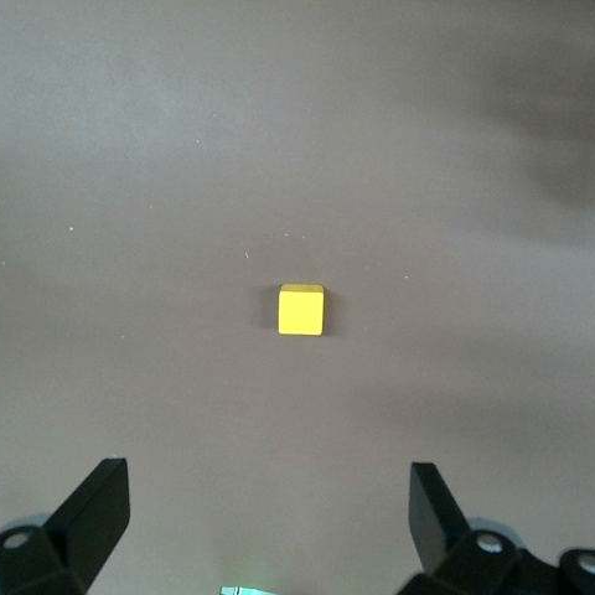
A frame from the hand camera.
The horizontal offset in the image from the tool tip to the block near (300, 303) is 1 cm to the right.
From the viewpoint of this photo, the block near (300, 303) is 54 cm away.
